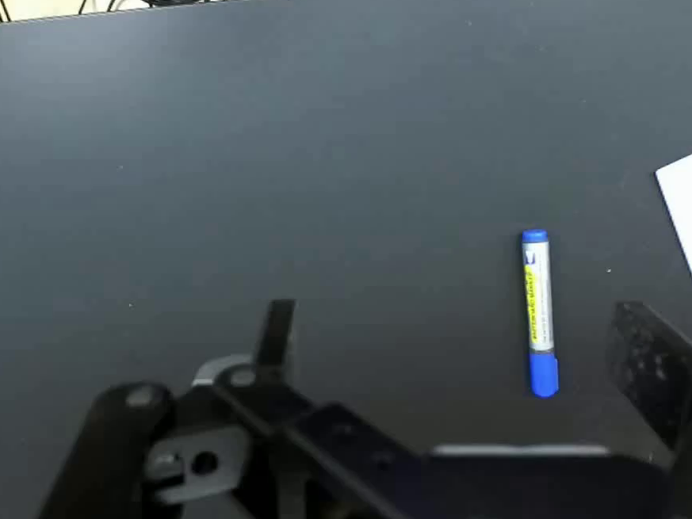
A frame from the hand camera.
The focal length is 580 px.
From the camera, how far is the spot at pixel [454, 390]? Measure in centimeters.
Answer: 46.8 cm
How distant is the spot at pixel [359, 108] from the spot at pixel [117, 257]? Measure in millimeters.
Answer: 228 mm
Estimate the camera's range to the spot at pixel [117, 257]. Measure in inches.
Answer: 18.6 in
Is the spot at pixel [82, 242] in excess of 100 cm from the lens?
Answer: no
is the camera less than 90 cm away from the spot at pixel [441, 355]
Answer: yes
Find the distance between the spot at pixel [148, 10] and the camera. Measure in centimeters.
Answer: 42.6 cm
